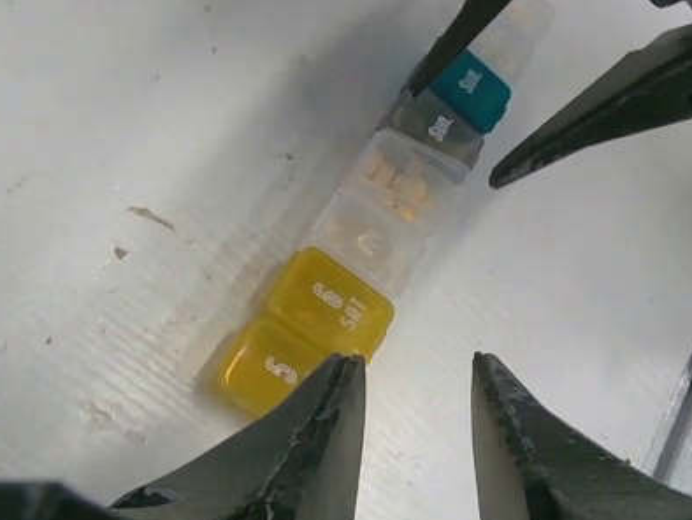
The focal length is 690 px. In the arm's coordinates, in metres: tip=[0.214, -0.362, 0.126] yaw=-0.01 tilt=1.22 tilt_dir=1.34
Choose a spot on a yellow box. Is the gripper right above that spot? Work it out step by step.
Yellow box: pixel (318, 297)
Going straight down, the gripper lands at: (263, 413)
Offset right in the picture ~ 0.009 m
Offset up in the picture ~ 0.037 m
Picture right, in the arm's axes = (cos(yaw), sin(yaw)) = (cos(-0.01), sin(-0.01)) = (1.000, -0.010)
Picture up, in the arm's axes = (-sin(yaw), cos(yaw)) = (0.010, 1.000)
Move = offset right * picture right + offset up * picture up = 0.009 * (1.000, -0.010) + 0.037 * (0.010, 1.000) = (0.009, 0.037) m
Target = tip + move = (0.214, -0.362) + (0.009, 0.037) = (0.223, -0.325) m
Length of the move = sqrt(0.009**2 + 0.037**2) = 0.038 m
Lined up (within 0.02 m)? 0.038 >= 0.02, so no
